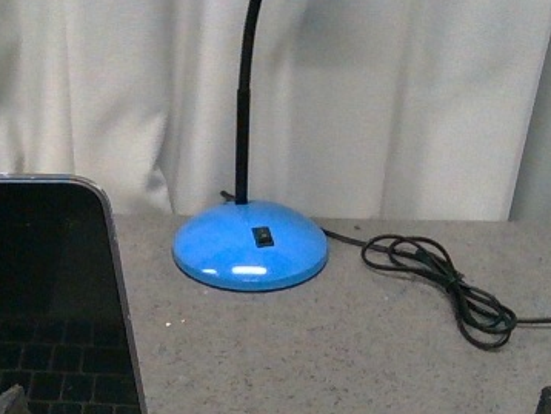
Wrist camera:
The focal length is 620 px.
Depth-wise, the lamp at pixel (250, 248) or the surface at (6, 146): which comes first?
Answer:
The lamp at pixel (250, 248).
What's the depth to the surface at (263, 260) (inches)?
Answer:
About 21.1 inches.
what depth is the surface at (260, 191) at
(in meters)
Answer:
About 0.653 meters.
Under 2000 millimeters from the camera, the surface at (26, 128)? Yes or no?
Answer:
Yes.
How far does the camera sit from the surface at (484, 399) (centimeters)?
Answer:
About 41.8 centimeters.
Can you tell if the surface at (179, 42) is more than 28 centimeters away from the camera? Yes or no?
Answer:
Yes.
